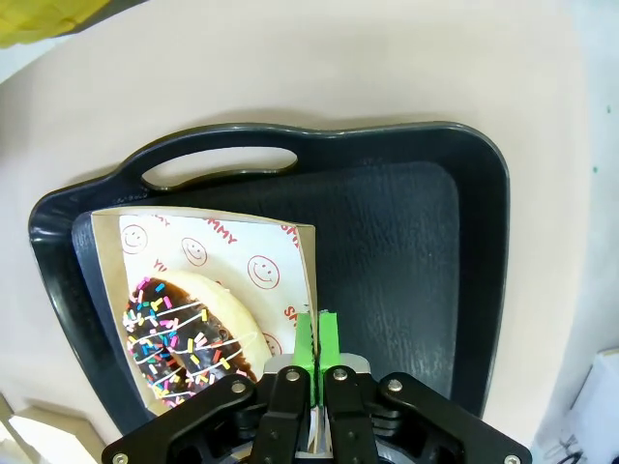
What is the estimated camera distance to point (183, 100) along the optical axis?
0.580 feet

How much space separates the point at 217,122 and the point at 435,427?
0.570 ft

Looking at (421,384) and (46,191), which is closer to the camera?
(421,384)

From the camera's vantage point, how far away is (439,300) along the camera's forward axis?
199 mm

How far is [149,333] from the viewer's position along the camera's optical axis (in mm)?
165

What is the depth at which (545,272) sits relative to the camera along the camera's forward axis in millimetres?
193

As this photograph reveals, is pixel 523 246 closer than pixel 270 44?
No

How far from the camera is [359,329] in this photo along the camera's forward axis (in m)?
0.209

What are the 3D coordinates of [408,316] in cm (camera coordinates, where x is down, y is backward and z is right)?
(4.7, -20.4, 6.0)

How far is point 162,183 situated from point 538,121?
21.9 centimetres

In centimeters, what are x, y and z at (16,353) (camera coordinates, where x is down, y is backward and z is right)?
(12.3, -26.7, -31.7)

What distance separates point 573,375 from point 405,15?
1836mm

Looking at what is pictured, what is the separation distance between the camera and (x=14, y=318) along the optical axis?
24.9 cm

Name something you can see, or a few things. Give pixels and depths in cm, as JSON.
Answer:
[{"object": "box", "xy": [243, 237], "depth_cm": 15.7}, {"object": "dark sprinkled donut", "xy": [179, 338], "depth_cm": 16.1}]

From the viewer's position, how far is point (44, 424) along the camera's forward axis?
10.54 inches

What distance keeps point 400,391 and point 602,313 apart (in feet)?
5.453

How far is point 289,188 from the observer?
0.185 m

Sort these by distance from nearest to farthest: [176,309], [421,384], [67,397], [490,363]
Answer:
[421,384] → [176,309] → [490,363] → [67,397]
